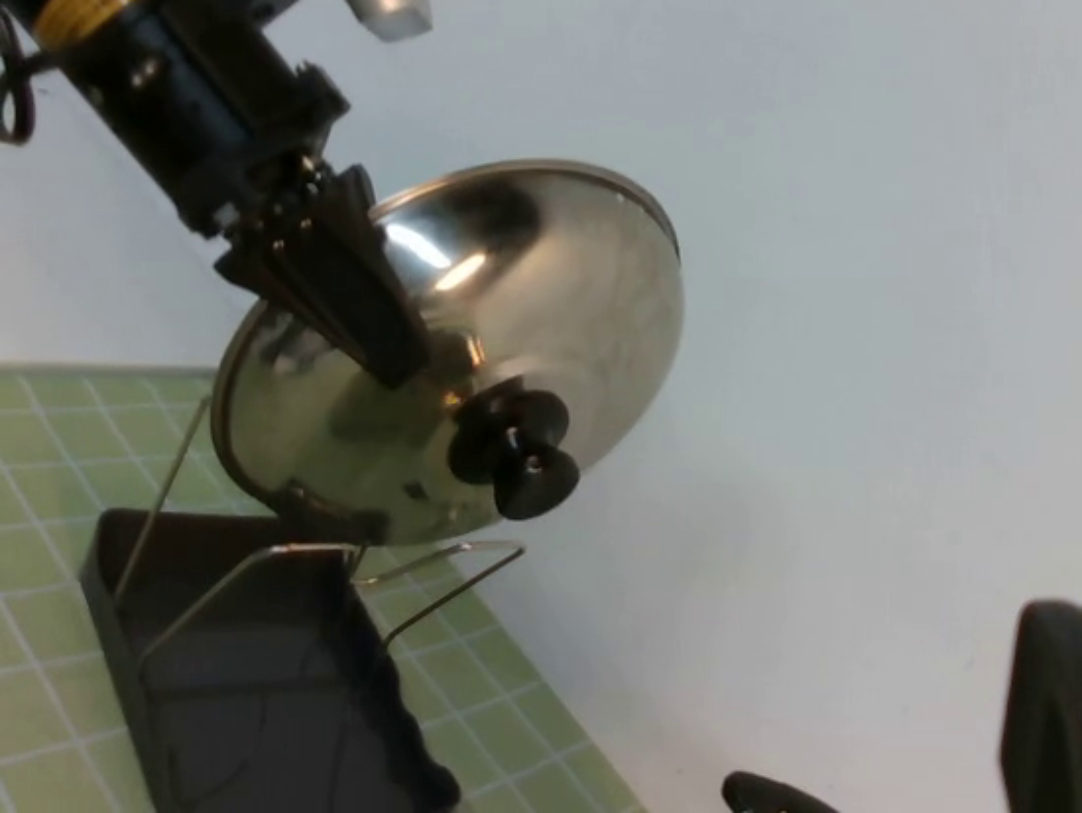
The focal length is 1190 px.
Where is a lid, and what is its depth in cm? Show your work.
Pixel: (540, 270)
Endpoints: (276, 511), (653, 201)
Apparent size = √((653 − 276)² + (511 − 201)²) = 488 px
True size ≈ 18.6 cm
Distance = focal length × true size ÷ apparent size = 1190 × 18.6 ÷ 488 = 45.4 cm
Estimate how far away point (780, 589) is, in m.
0.659
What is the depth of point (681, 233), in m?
0.687
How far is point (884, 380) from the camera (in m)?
0.615
